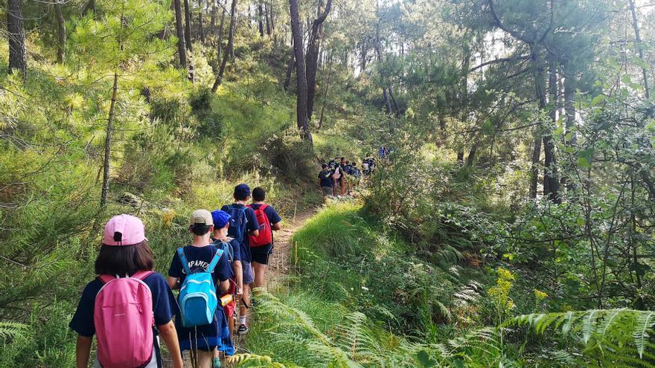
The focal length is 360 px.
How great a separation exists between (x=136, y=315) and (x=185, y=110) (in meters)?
10.4

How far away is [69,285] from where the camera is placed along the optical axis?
348 cm

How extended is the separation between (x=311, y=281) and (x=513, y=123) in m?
8.16

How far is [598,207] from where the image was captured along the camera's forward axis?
4.21 metres

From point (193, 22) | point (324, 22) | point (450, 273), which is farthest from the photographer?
point (193, 22)

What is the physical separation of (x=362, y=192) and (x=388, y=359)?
6908mm

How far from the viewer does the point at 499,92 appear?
695 cm

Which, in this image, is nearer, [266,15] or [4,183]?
[4,183]

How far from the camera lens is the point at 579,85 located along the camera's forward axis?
25.3ft

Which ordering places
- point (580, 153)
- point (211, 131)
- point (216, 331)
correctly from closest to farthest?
point (216, 331)
point (580, 153)
point (211, 131)

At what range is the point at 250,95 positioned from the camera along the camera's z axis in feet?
68.4

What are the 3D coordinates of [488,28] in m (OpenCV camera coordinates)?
(4.34, -4.19, 9.80)

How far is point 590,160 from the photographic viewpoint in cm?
387

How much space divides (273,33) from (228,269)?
33.5m

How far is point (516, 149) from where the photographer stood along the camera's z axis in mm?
13508

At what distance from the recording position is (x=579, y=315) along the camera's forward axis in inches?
79.3

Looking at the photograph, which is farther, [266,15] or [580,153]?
[266,15]

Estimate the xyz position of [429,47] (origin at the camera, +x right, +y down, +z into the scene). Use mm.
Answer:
(5137, -6836, 18266)

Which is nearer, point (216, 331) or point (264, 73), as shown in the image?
point (216, 331)

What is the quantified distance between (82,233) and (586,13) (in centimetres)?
1027

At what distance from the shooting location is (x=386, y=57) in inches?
401

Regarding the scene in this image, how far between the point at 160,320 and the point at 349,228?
607 centimetres

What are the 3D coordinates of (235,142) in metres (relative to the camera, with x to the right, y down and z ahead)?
(-3.37, -1.53, 13.33)
